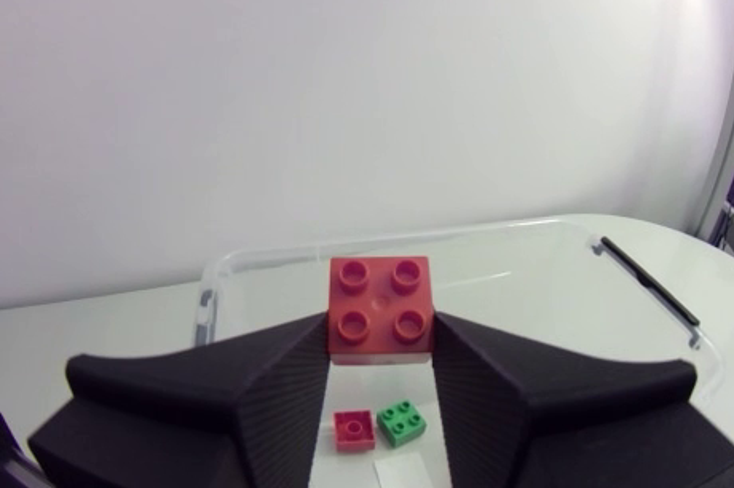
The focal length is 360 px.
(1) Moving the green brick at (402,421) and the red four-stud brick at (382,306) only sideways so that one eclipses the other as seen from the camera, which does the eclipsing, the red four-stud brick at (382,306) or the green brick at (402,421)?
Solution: the red four-stud brick
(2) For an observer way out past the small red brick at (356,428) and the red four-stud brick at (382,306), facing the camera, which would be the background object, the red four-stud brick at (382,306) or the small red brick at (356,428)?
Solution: the red four-stud brick
